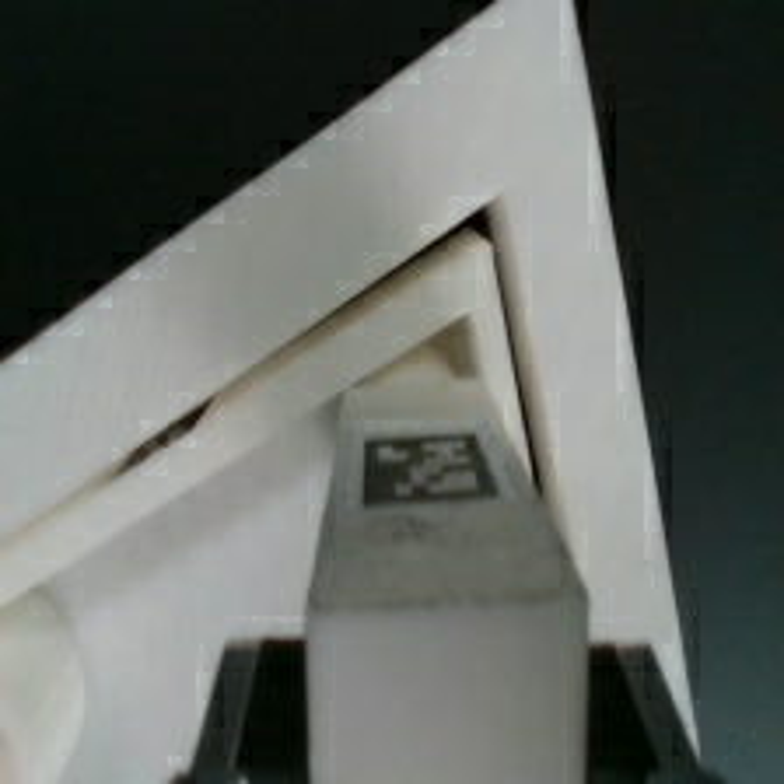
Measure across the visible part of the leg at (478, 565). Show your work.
Physical size ≈ 3.0 cm
Edges: (316, 565), (572, 565)
Apparent size = 572 - 316 = 256 px
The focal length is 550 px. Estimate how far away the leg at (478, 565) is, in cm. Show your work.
Distance from the camera = focal length × physical size / apparent size = 550 × 3.0 / 256 = 6.4 cm
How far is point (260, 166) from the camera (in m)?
0.139
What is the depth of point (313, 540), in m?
0.152
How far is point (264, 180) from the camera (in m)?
0.114
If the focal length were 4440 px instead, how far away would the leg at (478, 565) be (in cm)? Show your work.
Distance from the camera = focal length × physical size / apparent size = 4440 × 3.0 / 256 = 52.0 cm
